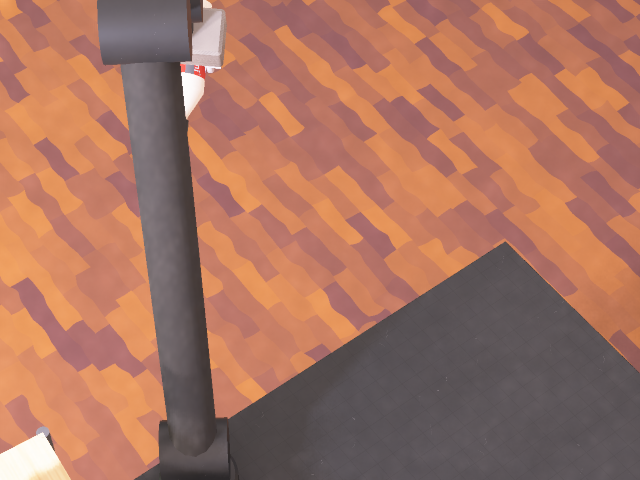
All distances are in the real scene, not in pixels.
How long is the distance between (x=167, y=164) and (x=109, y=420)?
1.585 m

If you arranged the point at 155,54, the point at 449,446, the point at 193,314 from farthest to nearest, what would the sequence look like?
the point at 449,446 → the point at 193,314 → the point at 155,54

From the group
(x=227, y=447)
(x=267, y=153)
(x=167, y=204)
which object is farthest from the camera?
(x=267, y=153)

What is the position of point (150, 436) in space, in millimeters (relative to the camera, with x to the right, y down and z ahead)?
(-315, 366, 3085)

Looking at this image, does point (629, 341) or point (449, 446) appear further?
point (629, 341)

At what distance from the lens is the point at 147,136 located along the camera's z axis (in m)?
1.569

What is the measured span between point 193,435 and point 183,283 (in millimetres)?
249

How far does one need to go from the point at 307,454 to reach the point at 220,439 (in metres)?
0.173

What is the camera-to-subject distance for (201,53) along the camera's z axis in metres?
1.881

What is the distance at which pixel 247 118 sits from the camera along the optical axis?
11.630 ft

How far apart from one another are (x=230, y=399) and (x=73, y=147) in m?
0.713

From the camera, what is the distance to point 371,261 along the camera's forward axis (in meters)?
3.318

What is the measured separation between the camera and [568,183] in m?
3.430

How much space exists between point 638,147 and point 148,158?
207.5 cm

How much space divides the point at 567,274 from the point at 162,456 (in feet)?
5.065

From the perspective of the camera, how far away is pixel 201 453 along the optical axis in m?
1.917

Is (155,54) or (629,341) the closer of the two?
(155,54)

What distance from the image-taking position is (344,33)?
12.105 feet

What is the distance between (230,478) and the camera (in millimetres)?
2000

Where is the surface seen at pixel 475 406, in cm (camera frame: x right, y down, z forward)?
(19.7, 21.1, 209.7)

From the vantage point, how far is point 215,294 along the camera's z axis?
3274 mm

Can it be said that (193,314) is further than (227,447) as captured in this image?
No

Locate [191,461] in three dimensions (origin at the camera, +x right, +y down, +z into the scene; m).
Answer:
(-0.149, 0.256, 1.919)
